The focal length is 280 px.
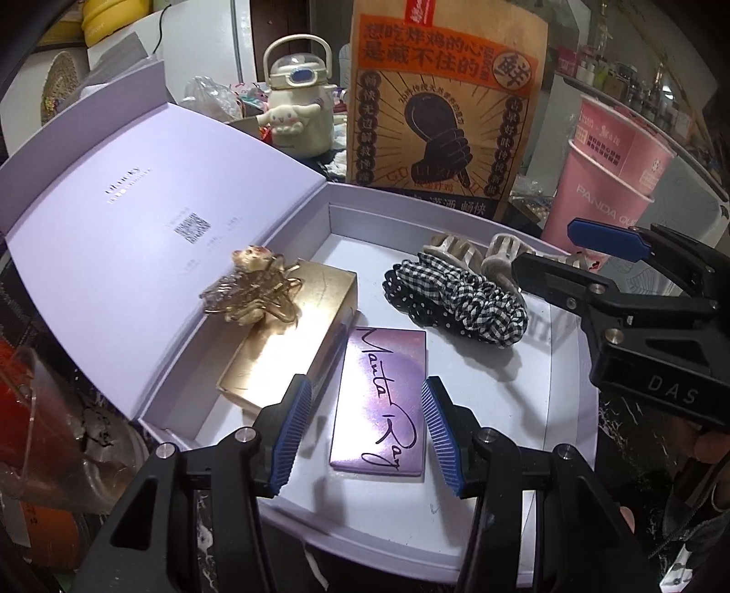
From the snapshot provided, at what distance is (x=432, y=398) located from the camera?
101mm

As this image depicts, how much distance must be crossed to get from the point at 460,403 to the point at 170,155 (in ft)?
0.936

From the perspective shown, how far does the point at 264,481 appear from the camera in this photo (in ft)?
0.203

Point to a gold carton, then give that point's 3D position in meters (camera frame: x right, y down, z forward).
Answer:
(292, 329), at (-0.040, 0.011, 0.152)

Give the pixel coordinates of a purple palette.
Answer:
(383, 392)

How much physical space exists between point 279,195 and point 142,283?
0.379ft

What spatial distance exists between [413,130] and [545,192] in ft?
5.138

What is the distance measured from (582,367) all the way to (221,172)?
0.935ft

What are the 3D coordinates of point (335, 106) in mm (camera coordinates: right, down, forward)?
(-61, -433, 484)

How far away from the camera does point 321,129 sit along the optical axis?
0.326 metres

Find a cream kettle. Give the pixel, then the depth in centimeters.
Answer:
(297, 105), 28.4 centimeters

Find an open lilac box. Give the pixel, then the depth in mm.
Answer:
[365, 516], 125 mm

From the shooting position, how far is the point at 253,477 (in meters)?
0.062

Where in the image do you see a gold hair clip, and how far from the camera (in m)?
[251, 292], 0.146 m

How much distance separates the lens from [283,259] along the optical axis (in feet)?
0.516

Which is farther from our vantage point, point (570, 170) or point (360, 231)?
point (360, 231)

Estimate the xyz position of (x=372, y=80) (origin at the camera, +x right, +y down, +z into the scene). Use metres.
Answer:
(0.006, -0.162, 0.151)

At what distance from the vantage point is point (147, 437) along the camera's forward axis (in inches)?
5.51

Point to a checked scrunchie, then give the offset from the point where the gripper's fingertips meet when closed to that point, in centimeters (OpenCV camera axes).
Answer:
(456, 297), offset (5.6, -4.2, 3.2)

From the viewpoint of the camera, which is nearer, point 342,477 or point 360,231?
point 342,477

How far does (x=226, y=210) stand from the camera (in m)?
0.165

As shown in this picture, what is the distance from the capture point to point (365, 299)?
0.214m
